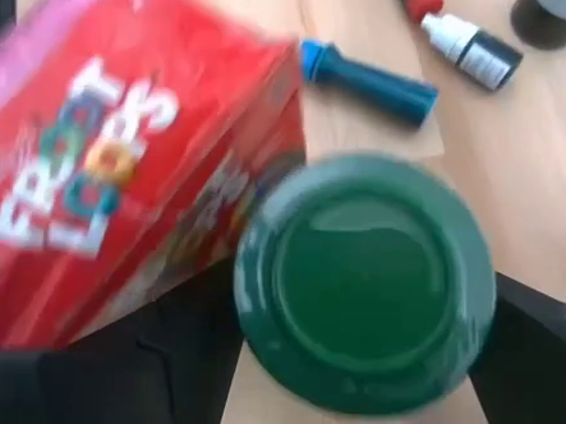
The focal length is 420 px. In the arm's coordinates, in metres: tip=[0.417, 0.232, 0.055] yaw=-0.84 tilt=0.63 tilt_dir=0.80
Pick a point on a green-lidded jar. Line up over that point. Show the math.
Green-lidded jar: at (366, 277)
Where the gripper would land: (356, 266)
Offset right in the image: about 0.000 m
Offset up in the image: about -0.006 m
Image right, in the arm's axes = (cos(yaw), sin(yaw)) = (cos(-0.84), sin(-0.84)) = (0.667, -0.745)
Image up, in the arm's axes = (-sin(yaw), cos(yaw)) = (0.745, 0.667)
Move = offset right * image right + offset up * image up = 0.000 * (0.667, -0.745) + (-0.006) * (0.745, 0.667) = (-0.004, -0.004) m
Target = tip + move = (0.417, 0.232) + (-0.004, -0.004) = (0.413, 0.228) m
Length of the move = sqrt((-0.004)^2 + (-0.004)^2) = 0.006 m
Lined up before moving (within 0.02 m)? 0.006 < 0.02, so yes
